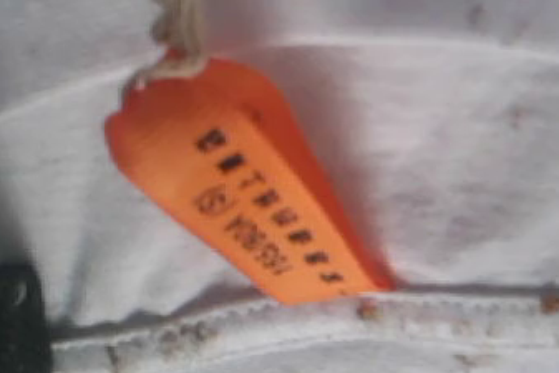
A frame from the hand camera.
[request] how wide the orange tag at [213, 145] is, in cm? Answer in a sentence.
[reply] I'd say 1.6 cm.
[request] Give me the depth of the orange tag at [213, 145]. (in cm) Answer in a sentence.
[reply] I'd estimate 8.8 cm.
